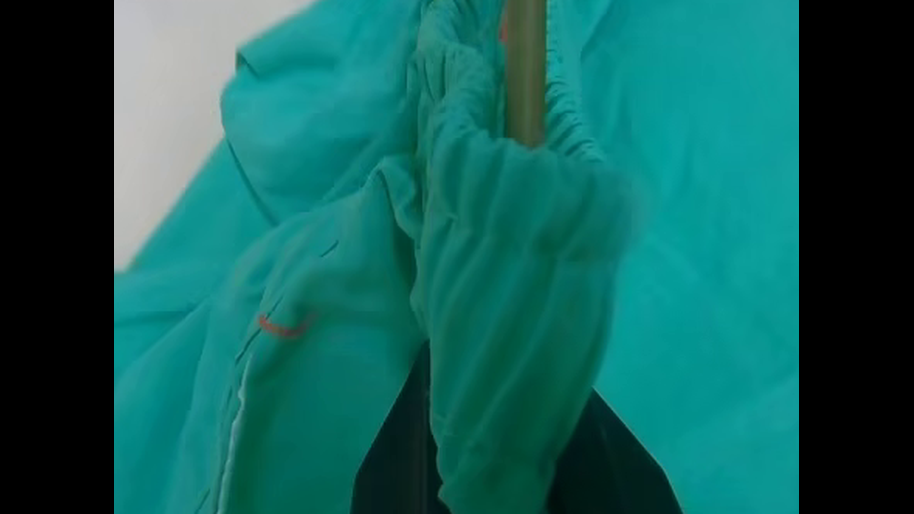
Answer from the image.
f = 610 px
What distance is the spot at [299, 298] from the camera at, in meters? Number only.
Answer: 0.100
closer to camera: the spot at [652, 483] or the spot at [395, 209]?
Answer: spot at [652, 483]
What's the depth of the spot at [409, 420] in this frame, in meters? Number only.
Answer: 0.063
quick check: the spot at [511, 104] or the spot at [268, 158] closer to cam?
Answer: spot at [511, 104]
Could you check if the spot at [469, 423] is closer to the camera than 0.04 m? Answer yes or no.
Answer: No.
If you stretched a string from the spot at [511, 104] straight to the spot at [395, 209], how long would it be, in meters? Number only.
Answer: 0.040
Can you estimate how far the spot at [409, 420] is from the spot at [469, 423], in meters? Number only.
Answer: 0.007
